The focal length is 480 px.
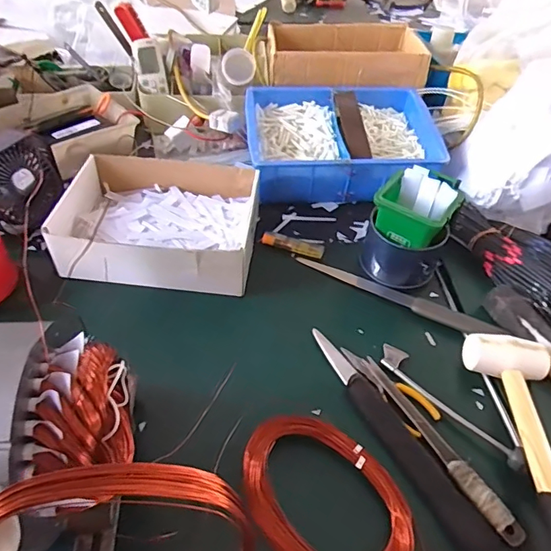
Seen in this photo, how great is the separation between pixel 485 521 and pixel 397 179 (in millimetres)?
381

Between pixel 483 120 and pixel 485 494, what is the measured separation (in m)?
0.538

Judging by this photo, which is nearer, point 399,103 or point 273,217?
point 273,217

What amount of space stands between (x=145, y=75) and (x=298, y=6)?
74.8cm

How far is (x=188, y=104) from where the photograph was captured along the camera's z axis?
80.2 cm

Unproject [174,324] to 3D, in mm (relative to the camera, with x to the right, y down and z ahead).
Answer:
(-119, 57, 556)

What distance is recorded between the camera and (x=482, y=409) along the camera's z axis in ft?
1.677

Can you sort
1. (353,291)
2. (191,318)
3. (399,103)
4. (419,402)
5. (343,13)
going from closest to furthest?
(419,402), (191,318), (353,291), (399,103), (343,13)

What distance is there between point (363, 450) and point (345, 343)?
0.409 feet

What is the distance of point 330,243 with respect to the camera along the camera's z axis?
677 millimetres

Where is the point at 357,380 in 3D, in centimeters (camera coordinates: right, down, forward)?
(8.8, 11.3, 51.3)

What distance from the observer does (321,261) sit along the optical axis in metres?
0.653

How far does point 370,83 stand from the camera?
2.753 ft

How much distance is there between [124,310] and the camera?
570mm

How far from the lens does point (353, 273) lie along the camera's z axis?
0.645 metres

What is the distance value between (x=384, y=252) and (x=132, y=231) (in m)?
0.323

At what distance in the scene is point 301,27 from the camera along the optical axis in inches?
34.91

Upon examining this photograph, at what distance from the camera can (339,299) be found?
24.02 inches

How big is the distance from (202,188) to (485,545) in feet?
1.750

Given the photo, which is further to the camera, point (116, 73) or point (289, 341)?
point (116, 73)

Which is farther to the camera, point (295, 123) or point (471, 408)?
point (295, 123)

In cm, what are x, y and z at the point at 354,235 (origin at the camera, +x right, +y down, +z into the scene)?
(11.6, -5.9, 69.8)

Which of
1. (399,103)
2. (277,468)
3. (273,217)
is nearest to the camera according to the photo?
(277,468)
